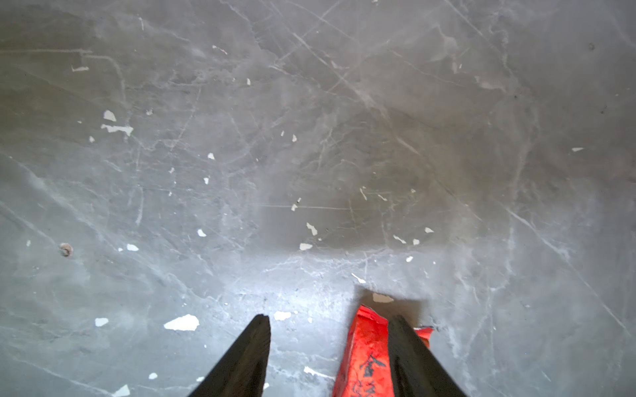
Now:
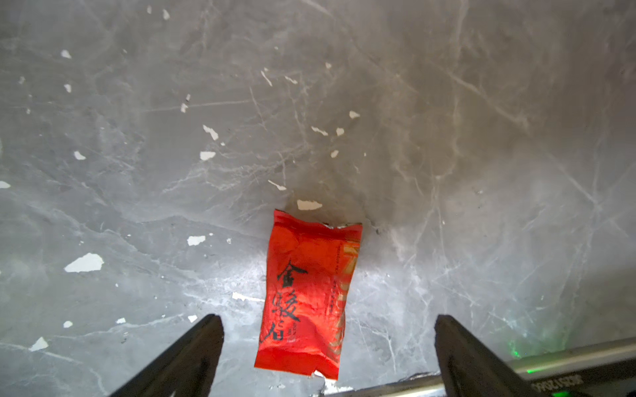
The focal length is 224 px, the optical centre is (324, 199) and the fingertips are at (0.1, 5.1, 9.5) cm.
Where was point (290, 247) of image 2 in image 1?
[371, 340]
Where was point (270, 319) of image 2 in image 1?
out of view
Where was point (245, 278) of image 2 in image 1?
[318, 355]
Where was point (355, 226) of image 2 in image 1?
[427, 329]
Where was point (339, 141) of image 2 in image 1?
[414, 249]
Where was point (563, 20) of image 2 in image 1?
[598, 181]
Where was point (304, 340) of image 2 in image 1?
out of view
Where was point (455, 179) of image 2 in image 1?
[506, 293]
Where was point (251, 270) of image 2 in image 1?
[324, 349]
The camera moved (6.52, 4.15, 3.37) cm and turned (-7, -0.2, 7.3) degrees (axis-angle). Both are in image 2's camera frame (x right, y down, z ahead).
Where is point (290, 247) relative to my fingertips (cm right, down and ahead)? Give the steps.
Same point in image 1: (371, 340)
Lens distortion: small
Corrected for the turn = (371, 340) rotated by (7, 0.2, -7.3) degrees = (384, 298)
Parallax in x = 384 - 290 = 94 px
Pixels from centre = 384 - 324 = 60 px
Depth = (focal length · move right - pixels from centre · move ahead) / parallax = (224 · 6.52 - 60 · 3.37) / 94 = (1460.48 - 202.2) / 94 = 1258.28 / 94 = 13.4 cm
Right of the camera ≈ -2.0 cm
Down from the camera ≈ 2.7 cm
From the fingertips = (right, down, depth) - fingertips = (-2.0, 2.7, 13.4) - (0.1, 5.1, 9.5) = (-2.1, -2.4, 3.9) cm
Between the fingers? no
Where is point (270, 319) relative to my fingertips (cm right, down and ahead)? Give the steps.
Same point in image 1: out of view, so can't triangulate
Depth by eye ≈ 13.6 cm
Right of the camera ≈ -3.3 cm
Down from the camera ≈ 6.8 cm
From the fingertips = (right, down, depth) - fingertips = (-3.3, 6.8, 13.6) - (0.1, 5.1, 9.5) = (-3.4, 1.7, 4.1) cm
Between the fingers? no
